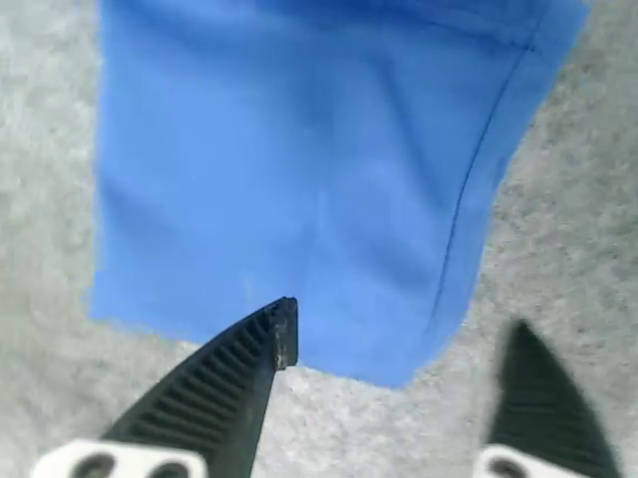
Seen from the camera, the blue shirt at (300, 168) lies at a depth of 18 centimeters.
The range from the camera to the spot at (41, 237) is 19 centimeters.
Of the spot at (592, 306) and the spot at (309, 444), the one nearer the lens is the spot at (592, 306).
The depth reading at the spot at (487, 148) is 17 centimeters.
